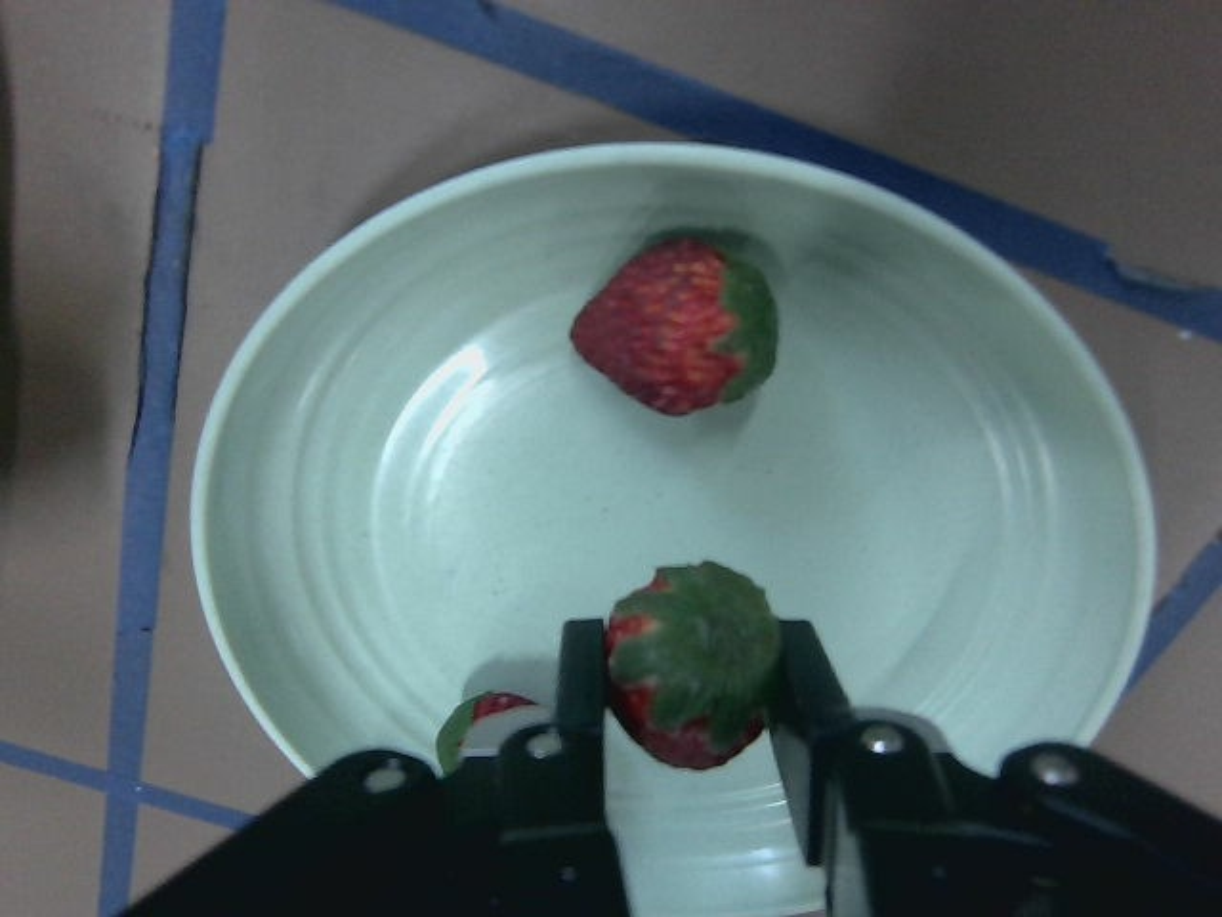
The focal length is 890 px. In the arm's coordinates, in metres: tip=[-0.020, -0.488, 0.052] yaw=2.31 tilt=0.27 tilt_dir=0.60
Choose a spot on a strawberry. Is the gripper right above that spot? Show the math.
Strawberry: pixel (694, 665)
Going straight down, the gripper lands at: (691, 672)
Offset right in the image ≈ 0.000 m
Offset up in the image ≈ 0.020 m
Image right, in the arm's axes = (cos(yaw), sin(yaw)) = (cos(2.31), sin(2.31)) = (-0.674, 0.739)
Image up, in the arm's axes = (-sin(yaw), cos(yaw)) = (-0.739, -0.674)
Move = offset right × image right + offset up × image up = 0.000 × (-0.674, 0.739) + 0.020 × (-0.739, -0.674) = (-0.015, -0.013) m
Target = tip + move = (-0.020, -0.488) + (-0.015, -0.013) = (-0.035, -0.501) m
Distance to move = √((-0.015)² + (-0.013)²) = 0.01985 m
Lined up (within 0.02 m)? 0.01985 < 0.02, so yes
